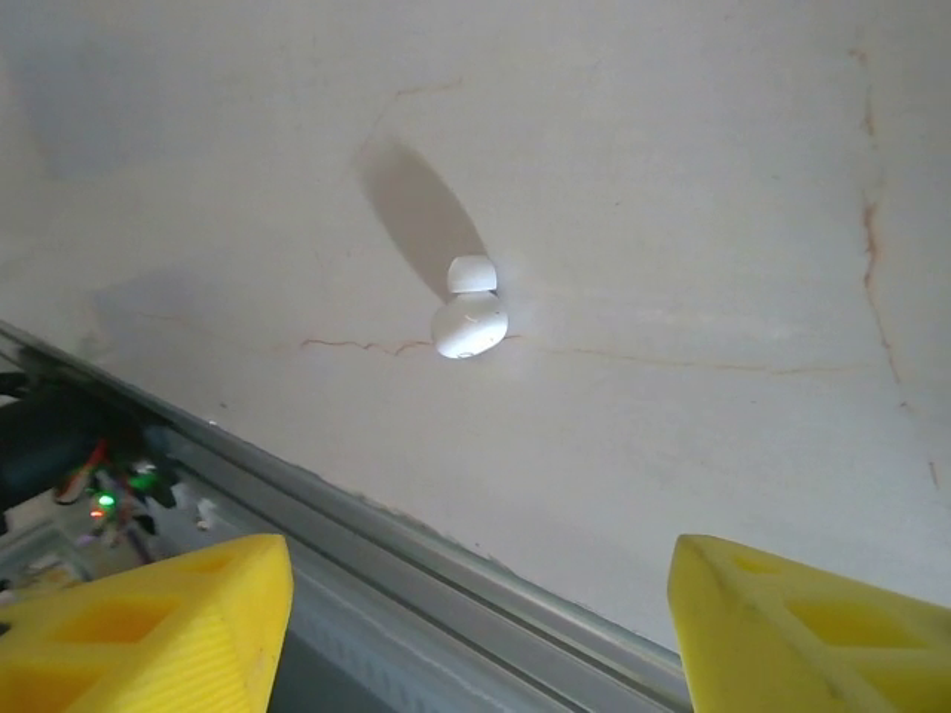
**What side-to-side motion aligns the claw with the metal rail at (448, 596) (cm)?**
Left 1.2 cm.

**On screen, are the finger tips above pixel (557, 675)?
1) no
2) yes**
2) yes

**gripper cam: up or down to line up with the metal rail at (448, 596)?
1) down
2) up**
1) down

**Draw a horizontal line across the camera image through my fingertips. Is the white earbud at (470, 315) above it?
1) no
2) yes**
2) yes

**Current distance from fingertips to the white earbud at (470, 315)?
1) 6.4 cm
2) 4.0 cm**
1) 6.4 cm

